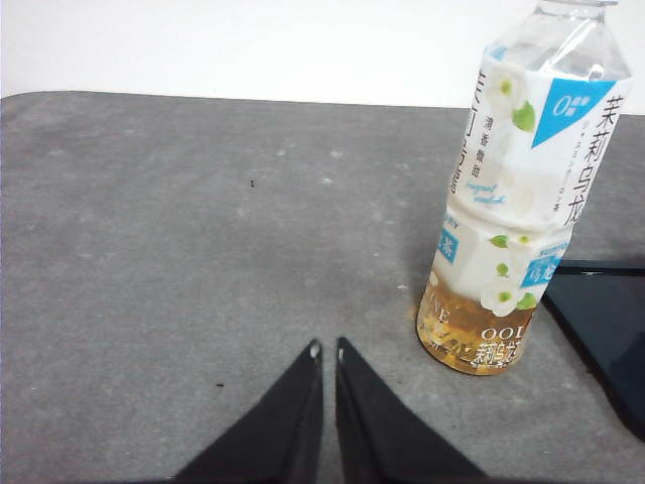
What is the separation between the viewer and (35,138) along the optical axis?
0.514 meters

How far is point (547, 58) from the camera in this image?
0.572 feet

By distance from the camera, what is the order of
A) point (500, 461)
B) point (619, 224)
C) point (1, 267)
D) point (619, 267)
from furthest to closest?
point (619, 224) > point (619, 267) > point (1, 267) > point (500, 461)

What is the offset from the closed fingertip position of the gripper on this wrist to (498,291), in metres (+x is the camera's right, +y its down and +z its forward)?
(0.079, -0.006, 0.095)

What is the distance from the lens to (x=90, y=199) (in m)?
0.411

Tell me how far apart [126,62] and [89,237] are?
15.51 inches

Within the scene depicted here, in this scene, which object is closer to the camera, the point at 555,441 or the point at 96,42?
the point at 555,441

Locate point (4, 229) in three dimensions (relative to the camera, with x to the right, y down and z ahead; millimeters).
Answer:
(-257, -11, 363)

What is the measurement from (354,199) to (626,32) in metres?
0.549

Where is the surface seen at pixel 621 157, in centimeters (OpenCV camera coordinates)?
(37.3, -10.9, 59.0)

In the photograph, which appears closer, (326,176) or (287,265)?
(287,265)

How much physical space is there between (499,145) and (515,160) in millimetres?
10

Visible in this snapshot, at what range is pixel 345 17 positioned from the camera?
25.18 inches

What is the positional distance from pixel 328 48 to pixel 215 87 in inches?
6.86

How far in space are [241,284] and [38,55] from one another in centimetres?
54.2

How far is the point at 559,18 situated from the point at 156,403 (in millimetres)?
256

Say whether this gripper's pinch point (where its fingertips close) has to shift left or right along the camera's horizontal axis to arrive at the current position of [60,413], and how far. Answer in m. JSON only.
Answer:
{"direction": "left", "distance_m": 0.137}

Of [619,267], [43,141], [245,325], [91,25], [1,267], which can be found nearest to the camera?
[245,325]

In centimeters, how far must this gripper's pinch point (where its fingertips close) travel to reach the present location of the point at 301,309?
18.8

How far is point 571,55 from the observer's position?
17.3 cm

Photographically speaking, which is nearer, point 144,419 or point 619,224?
point 144,419

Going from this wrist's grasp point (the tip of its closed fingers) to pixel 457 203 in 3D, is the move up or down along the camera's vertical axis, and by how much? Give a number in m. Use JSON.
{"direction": "up", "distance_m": 0.049}

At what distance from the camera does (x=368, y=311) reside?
0.312 meters

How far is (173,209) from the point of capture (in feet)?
1.329

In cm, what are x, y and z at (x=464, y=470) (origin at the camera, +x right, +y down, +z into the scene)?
(1.9, 3.3, 6.7)

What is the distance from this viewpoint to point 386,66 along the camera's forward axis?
681 millimetres

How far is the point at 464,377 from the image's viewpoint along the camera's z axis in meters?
0.270
